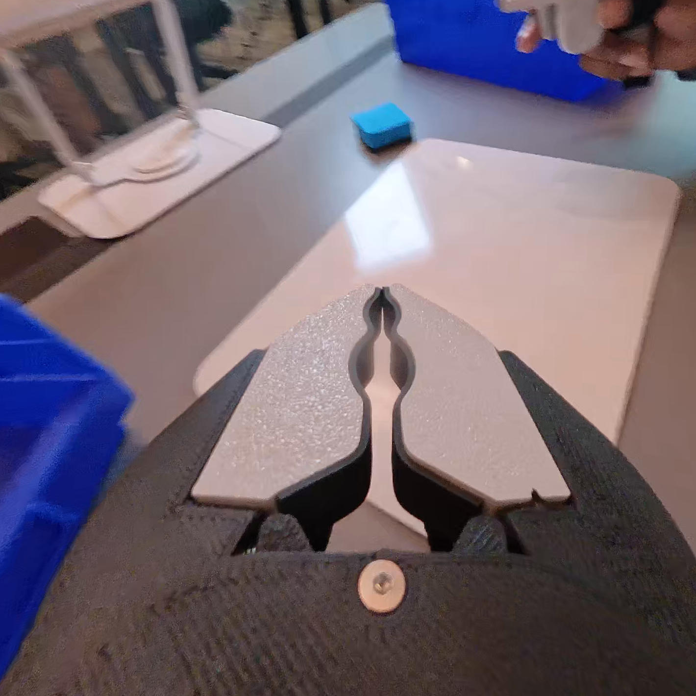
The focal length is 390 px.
How far into the scene is point x=584, y=147, counting from the camera (inches)? Digits only.
=> 12.7
depth of point x=574, y=117
I need it in inches. Digits only.
=> 13.9
Depth of point x=119, y=570 from the viewer (inches)? Digits only.
=> 2.4
So how far is point x=119, y=570 from point x=603, y=198 (inches)? Digits only.
=> 13.8
How far away from the viewer does point x=618, y=20 sit (inches)? Digits only.
=> 8.4
